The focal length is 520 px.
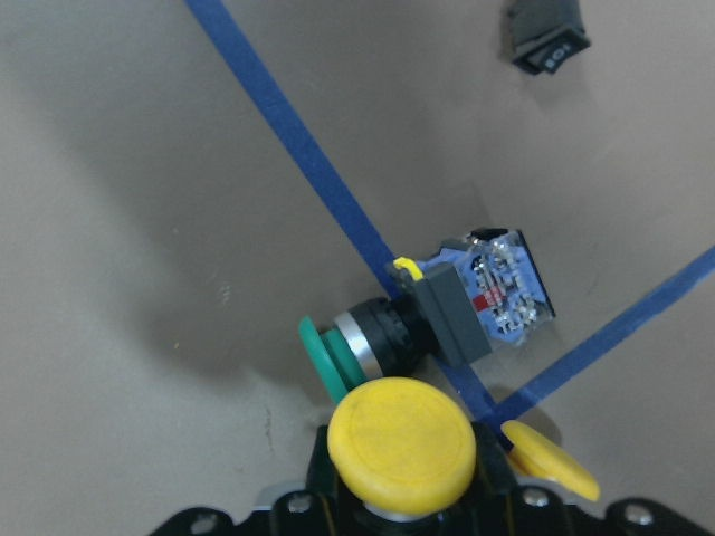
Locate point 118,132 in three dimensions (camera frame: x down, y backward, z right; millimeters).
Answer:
(-45, -168, -78)

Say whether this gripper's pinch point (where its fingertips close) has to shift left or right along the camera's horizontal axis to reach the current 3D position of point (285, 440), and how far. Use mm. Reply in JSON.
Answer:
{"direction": "left", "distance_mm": 40}

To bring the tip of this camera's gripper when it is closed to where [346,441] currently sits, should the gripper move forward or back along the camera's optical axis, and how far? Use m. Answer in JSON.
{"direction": "back", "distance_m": 0.028}

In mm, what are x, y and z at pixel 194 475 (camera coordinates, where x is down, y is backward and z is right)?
(74, -187, -60)

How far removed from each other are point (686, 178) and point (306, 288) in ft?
0.50

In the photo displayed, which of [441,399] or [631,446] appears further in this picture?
[631,446]

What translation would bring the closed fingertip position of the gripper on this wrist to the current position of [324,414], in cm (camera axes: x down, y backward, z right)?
(-0.4, -3.2, -2.6)

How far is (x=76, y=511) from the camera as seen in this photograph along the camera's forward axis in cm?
18.2

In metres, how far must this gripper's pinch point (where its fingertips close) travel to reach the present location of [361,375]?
0.03

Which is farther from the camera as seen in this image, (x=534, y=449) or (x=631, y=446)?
(x=631, y=446)

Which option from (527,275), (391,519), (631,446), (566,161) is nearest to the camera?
(391,519)

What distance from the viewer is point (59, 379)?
0.18m

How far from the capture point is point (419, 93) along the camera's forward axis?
181 mm

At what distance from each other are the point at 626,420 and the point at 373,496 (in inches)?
5.41

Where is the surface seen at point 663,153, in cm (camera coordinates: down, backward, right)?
(-4.5, -19.8, 11.6)

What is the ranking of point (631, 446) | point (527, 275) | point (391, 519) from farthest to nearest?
point (631, 446), point (527, 275), point (391, 519)

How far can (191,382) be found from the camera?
182 millimetres

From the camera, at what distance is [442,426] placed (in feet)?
0.45

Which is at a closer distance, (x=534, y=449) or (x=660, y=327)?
(x=534, y=449)

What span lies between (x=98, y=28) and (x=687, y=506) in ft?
0.96

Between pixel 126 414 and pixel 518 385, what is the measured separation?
5.71 inches

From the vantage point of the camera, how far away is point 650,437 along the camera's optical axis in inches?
8.41

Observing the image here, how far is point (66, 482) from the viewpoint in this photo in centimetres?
18.0

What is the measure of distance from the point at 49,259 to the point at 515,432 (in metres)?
0.17

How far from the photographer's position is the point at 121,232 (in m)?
0.17

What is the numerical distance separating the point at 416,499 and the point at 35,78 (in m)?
0.17

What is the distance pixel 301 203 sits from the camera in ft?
0.59
